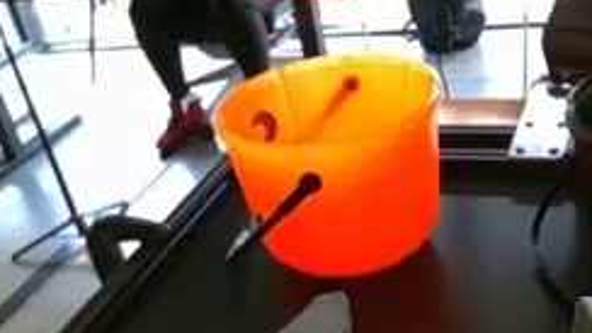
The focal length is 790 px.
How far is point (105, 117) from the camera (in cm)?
326.9
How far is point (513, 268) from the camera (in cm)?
60.6
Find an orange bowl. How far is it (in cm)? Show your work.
Location: (331, 166)
Opposite edges: (231, 165), (440, 165)
Apparent size = 440 − 231 = 209 px
Actual size ≈ 15.7 cm
Depth = focal length × actual size ÷ apparent size = 790 × 15.7 ÷ 209 = 59.3 cm
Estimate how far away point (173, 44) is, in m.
2.761
